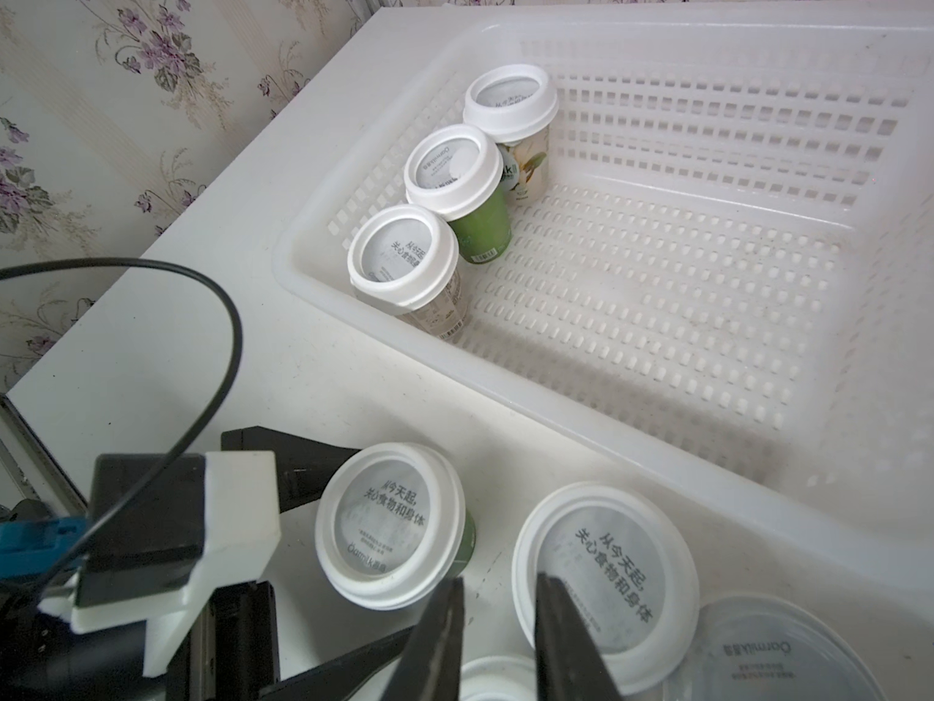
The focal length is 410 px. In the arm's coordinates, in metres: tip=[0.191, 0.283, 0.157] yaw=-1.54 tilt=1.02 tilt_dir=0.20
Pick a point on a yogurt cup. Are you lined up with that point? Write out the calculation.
Yogurt cup: at (599, 539)
Going straight down, the gripper lands at: (565, 614)
Gap right in the picture ≈ 0.023 m
Gap up in the picture ≈ 0.024 m
Picture right, in the arm's axes = (cos(yaw), sin(yaw)) = (cos(-1.54), sin(-1.54)) = (0.031, -1.000)
Picture up, in the arm's axes = (-sin(yaw), cos(yaw)) = (1.000, 0.031)
Move = gap right · picture right + gap up · picture up = 0.023 · (0.031, -1.000) + 0.024 · (1.000, 0.031) = (0.025, -0.022) m
Target = tip + move = (0.191, 0.283) + (0.025, -0.022) = (0.216, 0.261) m
Length of the move = √(0.025² + (-0.022)²) = 0.033 m
Lined up (within 0.02 m)? 0.033 ≥ 0.02, so no
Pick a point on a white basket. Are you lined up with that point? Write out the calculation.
White basket: at (778, 289)
Going straight down, the gripper lands at: (565, 614)
Gap right in the picture ≈ 0.155 m
Gap up in the picture ≈ 0.176 m
Picture right, in the arm's axes = (cos(yaw), sin(yaw)) = (cos(-1.54), sin(-1.54)) = (0.031, -1.000)
Picture up, in the arm's axes = (-sin(yaw), cos(yaw)) = (1.000, 0.031)
Move = gap right · picture right + gap up · picture up = 0.155 · (0.031, -1.000) + 0.176 · (1.000, 0.031) = (0.181, -0.150) m
Target = tip + move = (0.191, 0.283) + (0.181, -0.150) = (0.372, 0.133) m
Length of the move = √(0.181² + (-0.150)²) = 0.235 m
Lined up (within 0.02 m)? 0.235 ≥ 0.02, so no
